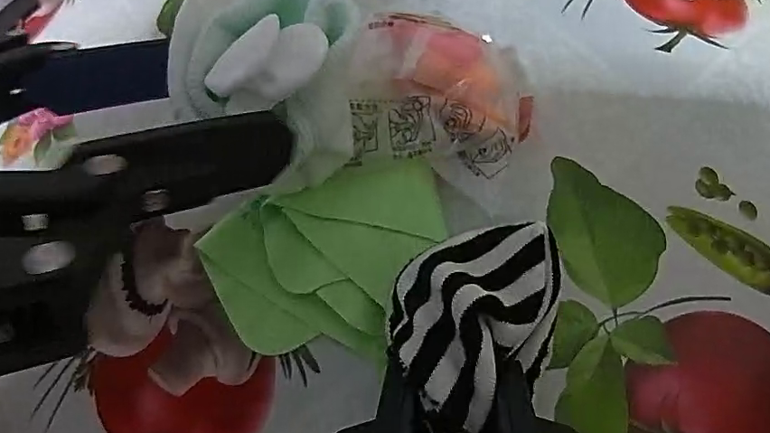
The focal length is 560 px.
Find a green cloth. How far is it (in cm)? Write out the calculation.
Position in the image: (305, 263)
Edges: (307, 189), (365, 355)
Span in the image = sqrt((365 - 307)^2 + (355 - 189)^2) = 176 px
Real span: about 5.2 cm
Depth = focal length * real span / span in the image = 560 * 5.2 / 176 = 16.5 cm
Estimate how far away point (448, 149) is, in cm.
16.4
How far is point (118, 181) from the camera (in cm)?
9.1
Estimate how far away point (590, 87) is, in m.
0.193
